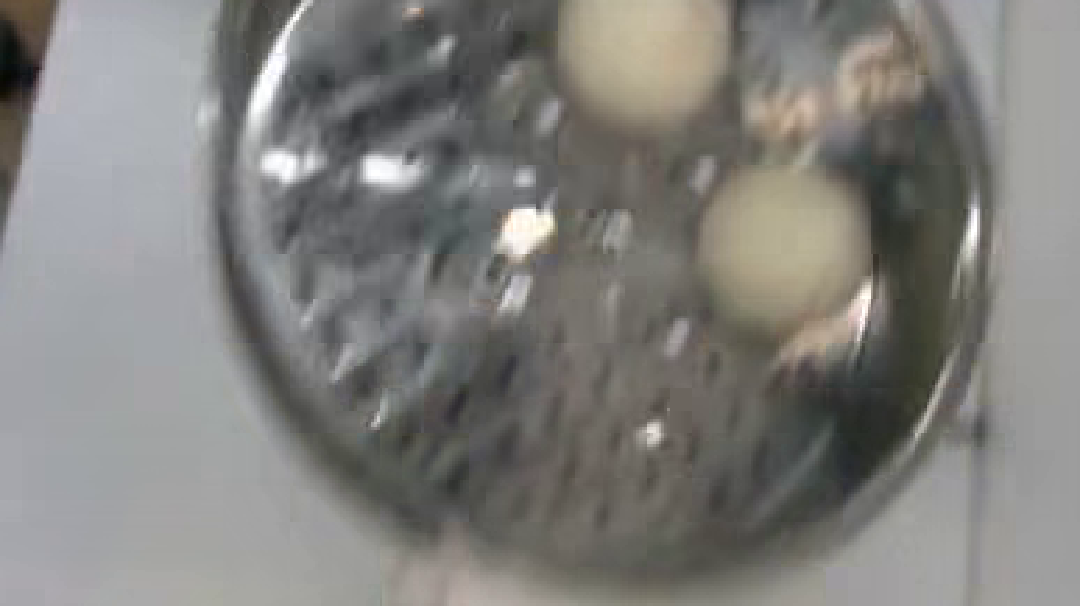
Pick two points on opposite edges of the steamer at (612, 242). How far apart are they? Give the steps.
Physical size ≈ 29.9 cm
Endpoints: (221, 242), (989, 242)
Size in pixels = 989 - 221 = 768 px
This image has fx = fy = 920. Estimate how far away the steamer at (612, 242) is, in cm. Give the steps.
Distance = focal length × physical size / size in pixels = 920 × 29.9 / 768 = 35.8 cm
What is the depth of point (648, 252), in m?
0.398
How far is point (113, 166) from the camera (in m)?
0.474
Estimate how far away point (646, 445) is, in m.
0.388
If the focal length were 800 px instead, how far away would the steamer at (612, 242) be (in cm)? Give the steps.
Distance = focal length × physical size / size in pixels = 800 × 29.9 / 768 = 31.1 cm
